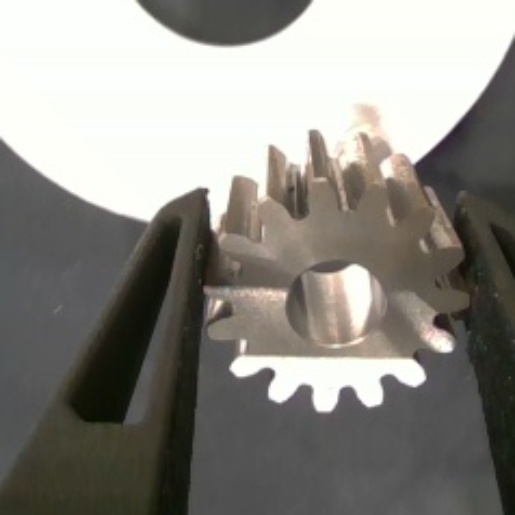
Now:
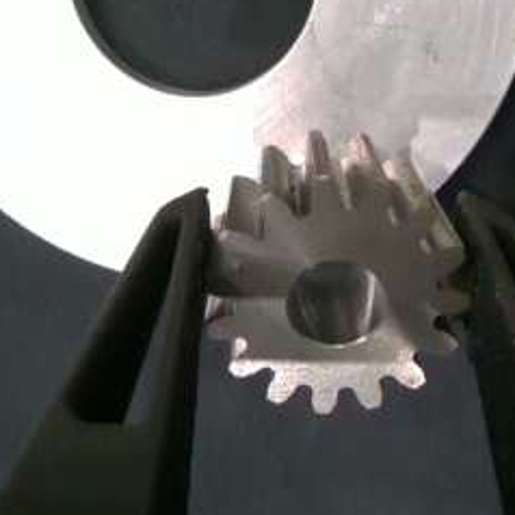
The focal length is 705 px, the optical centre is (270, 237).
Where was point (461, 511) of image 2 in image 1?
[452, 451]
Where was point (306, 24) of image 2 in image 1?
out of view
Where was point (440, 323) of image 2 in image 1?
on the gripper
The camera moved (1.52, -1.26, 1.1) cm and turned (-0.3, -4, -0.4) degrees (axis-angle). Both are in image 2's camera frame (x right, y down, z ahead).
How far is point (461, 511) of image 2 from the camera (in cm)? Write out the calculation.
Match in image 1: (452, 451)
Lens distortion: small
Without the rotation = (452, 451) rotated by (0.3, 4, 0.4) degrees = (504, 453)
Shift in y = 453 − 511 = -58 px
Pixels from centre = 453 − 237 = 216 px
Depth = (focal length × move down − pixels from centre × move ahead) ÷ shift = (705 × (-1.26) − 216 × 1.1) ÷ (-58) = (-888.3 − 237.6) ÷ (-58) = -1125.9 ÷ (-58) = 19.4 cm
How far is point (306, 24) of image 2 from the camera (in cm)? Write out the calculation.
Match in image 1: out of view, so can't triangulate
Depth by eye ≈ 14.4 cm
